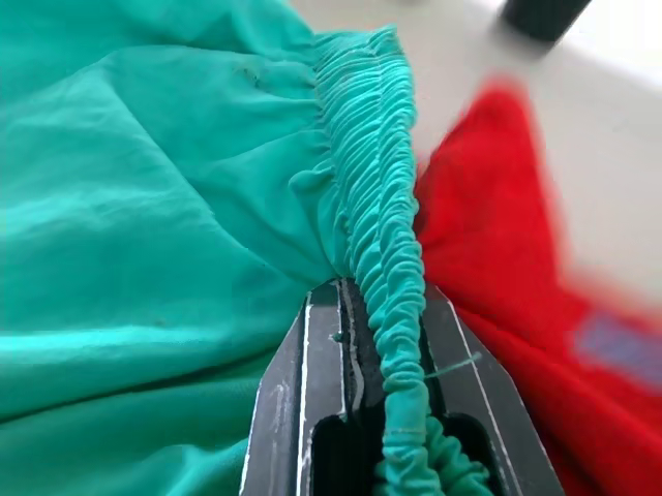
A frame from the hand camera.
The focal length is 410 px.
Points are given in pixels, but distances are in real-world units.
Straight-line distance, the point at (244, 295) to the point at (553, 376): 2.6in.
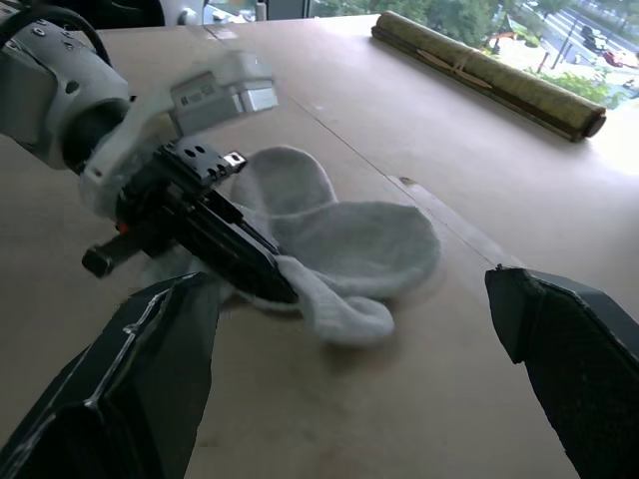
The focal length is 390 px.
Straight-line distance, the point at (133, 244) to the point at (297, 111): 9.4in.
